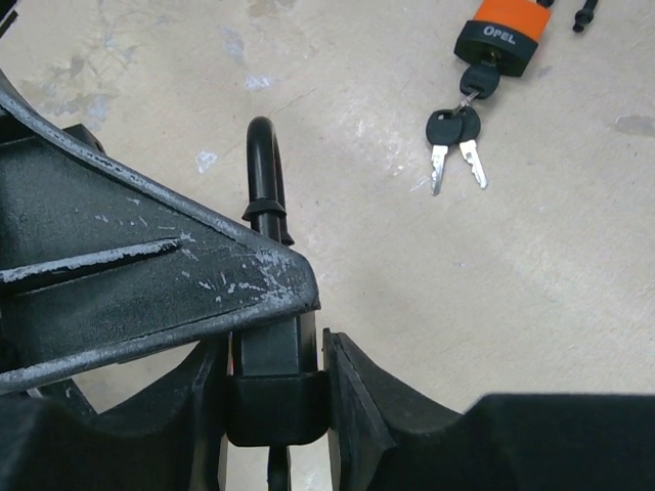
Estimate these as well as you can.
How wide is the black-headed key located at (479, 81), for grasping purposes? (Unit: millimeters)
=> 23 mm.
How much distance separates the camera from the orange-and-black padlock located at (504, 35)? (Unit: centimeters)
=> 26.8 cm.
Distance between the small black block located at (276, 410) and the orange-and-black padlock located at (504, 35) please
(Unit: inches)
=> 10.6 in.
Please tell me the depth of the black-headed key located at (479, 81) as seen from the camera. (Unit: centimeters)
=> 27.3 cm.
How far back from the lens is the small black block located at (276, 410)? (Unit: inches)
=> 4.4 in.
